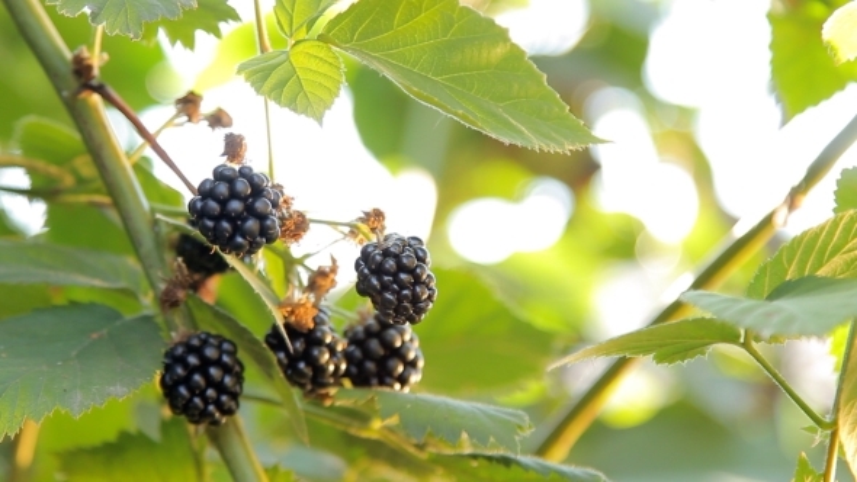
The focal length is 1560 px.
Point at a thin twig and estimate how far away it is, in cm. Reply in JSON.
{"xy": [138, 127], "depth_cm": 39.8}
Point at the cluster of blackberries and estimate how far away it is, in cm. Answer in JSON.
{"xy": [349, 356], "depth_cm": 43.5}
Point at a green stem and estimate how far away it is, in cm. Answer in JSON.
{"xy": [783, 384], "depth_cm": 36.2}
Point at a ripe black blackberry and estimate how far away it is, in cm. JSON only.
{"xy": [237, 209], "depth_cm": 37.0}
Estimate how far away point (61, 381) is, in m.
0.384
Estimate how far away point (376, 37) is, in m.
0.382
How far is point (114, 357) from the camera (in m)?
0.395
